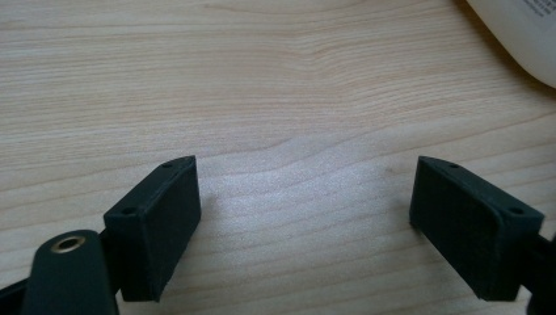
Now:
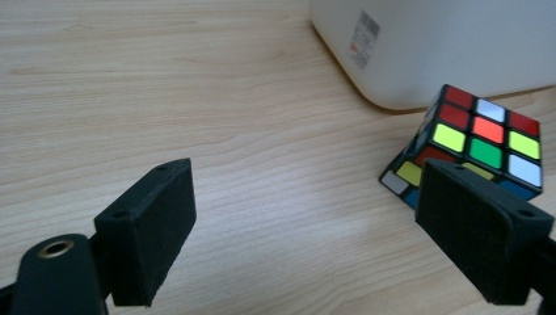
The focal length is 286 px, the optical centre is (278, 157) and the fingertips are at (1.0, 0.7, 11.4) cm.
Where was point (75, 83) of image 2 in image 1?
[61, 44]
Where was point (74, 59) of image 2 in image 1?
[65, 8]
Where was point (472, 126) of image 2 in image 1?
out of view
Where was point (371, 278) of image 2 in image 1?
out of view
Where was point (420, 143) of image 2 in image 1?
out of view
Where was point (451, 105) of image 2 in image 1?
out of view
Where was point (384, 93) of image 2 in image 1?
out of view
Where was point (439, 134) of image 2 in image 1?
out of view
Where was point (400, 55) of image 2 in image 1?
out of view
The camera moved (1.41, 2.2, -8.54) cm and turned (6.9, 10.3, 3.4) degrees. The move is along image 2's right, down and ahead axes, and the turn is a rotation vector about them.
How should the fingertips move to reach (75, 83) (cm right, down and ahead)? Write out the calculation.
In image 1: (61, 44)
Lens distortion: small
Corrected for the turn = (61, 44) rotated by (-6.9, -10.3, -3.4) degrees = (-29, 82)
Shift in x = -29 - 75 = -104 px
Pixels from centre = -29 - 278 = -307 px
Depth = (focal length * move right - pixels from centre * move ahead) / shift = (286 * 1.41 - (-307) * (-8.54)) / (-104) = (403.26 - 2621.78) / (-104) = -2218.52 / (-104) = 21.3 cm
Right of the camera ~ -15.3 cm
Down from the camera ~ -5.6 cm
From the fingertips = (right, down, depth) - fingertips = (-15.3, -5.6, 21.3) - (1.0, 0.7, 11.4) = (-16.3, -6.3, 9.9) cm
Would the fingertips close on that exact spot? no
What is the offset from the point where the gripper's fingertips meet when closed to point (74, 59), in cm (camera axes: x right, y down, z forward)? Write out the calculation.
In image 1: (65, 8)
Lens distortion: small
Corrected for the turn = (65, 8) rotated by (-6.9, -10.3, -3.4) degrees = (-21, 44)
Shift in x = -21 - 74 = -95 px
Pixels from centre = -21 - 278 = -299 px
Depth = (focal length * move right - pixels from centre * move ahead) / shift = (286 * 1.41 - (-299) * (-8.54)) / (-95) = (403.26 - 2553.46) / (-95) = -2150.2 / (-95) = 22.6 cm
Right of the camera ~ -16.4 cm
Down from the camera ~ -7.9 cm
From the fingertips = (right, down, depth) - fingertips = (-16.4, -7.9, 22.6) - (1.0, 0.7, 11.4) = (-17.4, -8.6, 11.2) cm
Would the fingertips close on that exact spot? no
